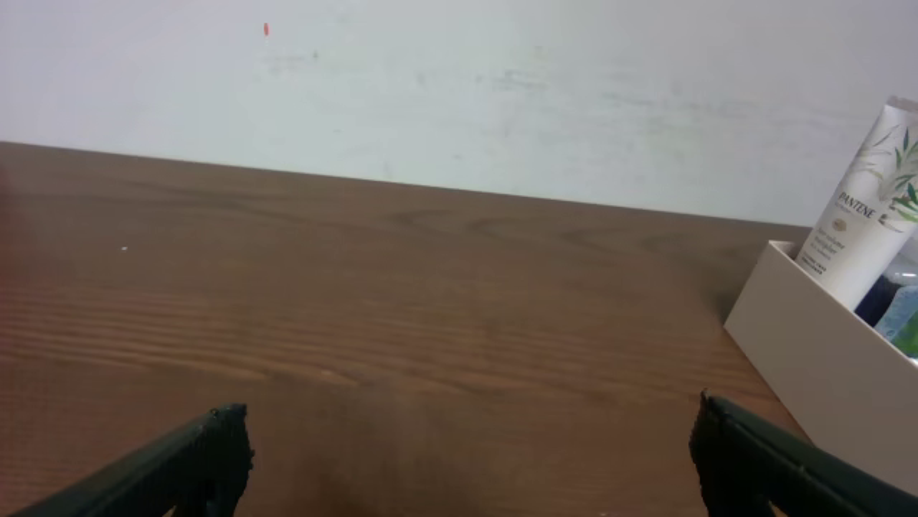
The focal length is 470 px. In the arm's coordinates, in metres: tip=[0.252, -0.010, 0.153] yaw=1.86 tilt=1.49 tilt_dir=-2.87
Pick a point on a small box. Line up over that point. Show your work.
Small box: at (839, 375)
Where the gripper would land: below the image
Gap right in the image ≈ 0.266 m
Gap up in the image ≈ 0.155 m
Image right, in the arm's axes = (cos(yaw), sin(yaw)) = (cos(1.86), sin(1.86)) = (-0.285, 0.958)
Image up, in the arm's axes = (-sin(yaw), cos(yaw)) = (-0.958, -0.285)
Move = gap right × image right + gap up × image up = 0.266 × (-0.285, 0.958) + 0.155 × (-0.958, -0.285) = (-0.224, 0.211) m
Goal = tip + move = (0.252, -0.010) + (-0.224, 0.211) = (0.028, 0.201) m
Distance to move = √((-0.224)² + 0.211²) = 0.308 m
Lined up before moving (within 0.02 m)? 0.308 ≥ 0.02, so no
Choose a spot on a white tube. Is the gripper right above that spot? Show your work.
White tube: at (868, 221)
Where the gripper would land: below the image
Gap right in the image ≈ 0.279 m
Gap up in the image ≈ 0.214 m
Image right, in the arm's axes = (cos(yaw), sin(yaw)) = (cos(1.86), sin(1.86)) = (-0.285, 0.958)
Image up, in the arm's axes = (-sin(yaw), cos(yaw)) = (-0.958, -0.285)
Move = gap right × image right + gap up × image up = 0.279 × (-0.285, 0.958) + 0.214 × (-0.958, -0.285) = (-0.285, 0.206) m
Goal = tip + move = (0.252, -0.010) + (-0.285, 0.206) = (-0.033, 0.196) m
Distance to move = √((-0.285)² + 0.206²) = 0.352 m
Lined up (within 0.02 m)? 0.352 ≥ 0.02, so no
